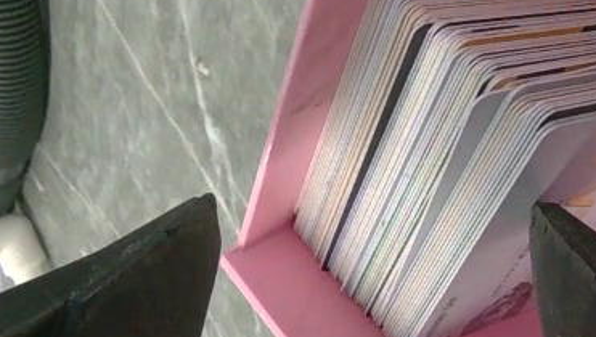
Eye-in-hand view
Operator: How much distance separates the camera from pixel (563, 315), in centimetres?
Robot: 11.4
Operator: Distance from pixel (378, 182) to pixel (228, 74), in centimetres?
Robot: 15.9
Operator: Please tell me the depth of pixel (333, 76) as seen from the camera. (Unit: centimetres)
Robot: 15.9
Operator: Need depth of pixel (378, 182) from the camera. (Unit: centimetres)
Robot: 16.1
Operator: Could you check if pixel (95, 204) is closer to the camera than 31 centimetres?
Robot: no
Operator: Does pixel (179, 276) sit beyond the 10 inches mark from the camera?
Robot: no
